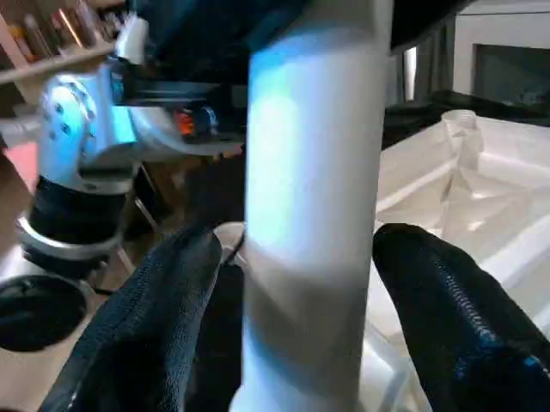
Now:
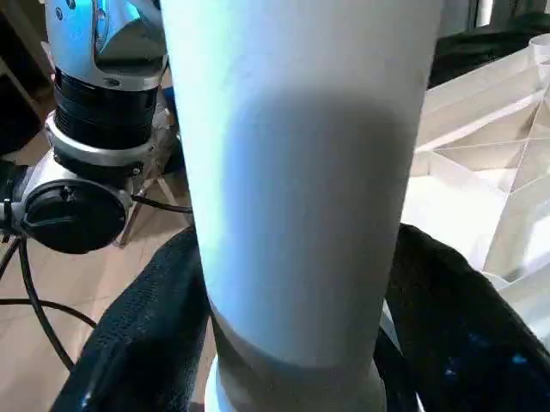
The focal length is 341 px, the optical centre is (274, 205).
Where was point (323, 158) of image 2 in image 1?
[261, 295]
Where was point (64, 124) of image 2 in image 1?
[38, 223]
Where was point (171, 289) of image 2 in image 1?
on the gripper
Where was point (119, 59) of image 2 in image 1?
[95, 168]
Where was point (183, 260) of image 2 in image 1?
on the gripper
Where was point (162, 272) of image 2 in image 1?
on the gripper
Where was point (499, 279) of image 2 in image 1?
hidden
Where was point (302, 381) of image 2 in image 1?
out of view
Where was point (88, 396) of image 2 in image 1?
on the gripper
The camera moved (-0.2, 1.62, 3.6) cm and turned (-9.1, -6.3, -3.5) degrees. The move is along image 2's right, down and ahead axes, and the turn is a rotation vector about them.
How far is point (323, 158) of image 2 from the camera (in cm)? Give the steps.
Same point in image 1: (261, 295)
Lens distortion: small
Corrected for the turn = (261, 295) rotated by (9.1, 6.3, 3.5) degrees = (295, 239)
Shift in y = 239 - 158 = 81 px
Pixels from centre = 239 - 205 = 34 px
Depth = (focal length × move down - pixels from centre × move ahead) / shift = (341 × 1.62 - 34 × 3.6) / 81 = (552.42 - 122.4) / 81 = 430.02 / 81 = 5.3 cm
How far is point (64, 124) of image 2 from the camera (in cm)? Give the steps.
Same point in image 1: (38, 223)
Lens distortion: small
Corrected for the turn = (38, 223) rotated by (9.1, 6.3, 3.5) degrees = (89, 157)
Shift in y = 157 - 124 = 33 px
Pixels from centre = 157 - 205 = -48 px
Depth = (focal length × move down - pixels from centre × move ahead) / shift = (341 × 1.62 - (-48) × 3.6) / 33 = (552.42 - (-172.8)) / 33 = 725.22 / 33 = 22.0 cm
